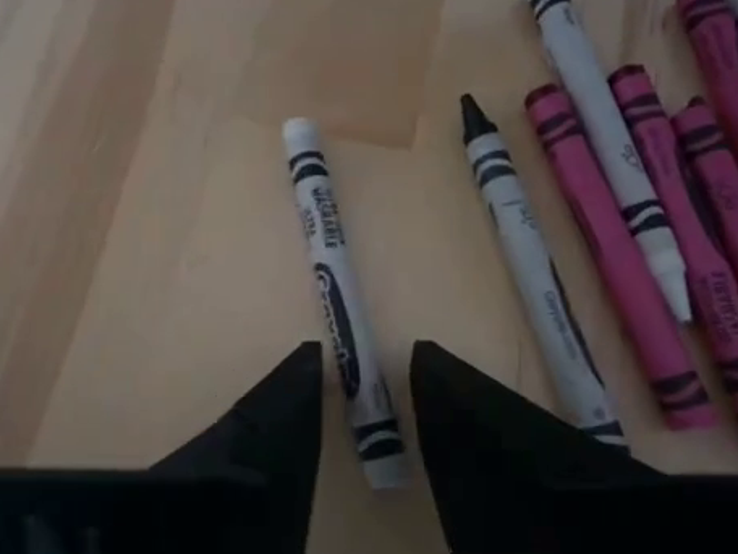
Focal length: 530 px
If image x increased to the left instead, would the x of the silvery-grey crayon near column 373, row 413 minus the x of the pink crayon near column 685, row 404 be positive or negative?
positive

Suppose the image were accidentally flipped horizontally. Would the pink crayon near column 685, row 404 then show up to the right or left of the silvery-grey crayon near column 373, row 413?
left

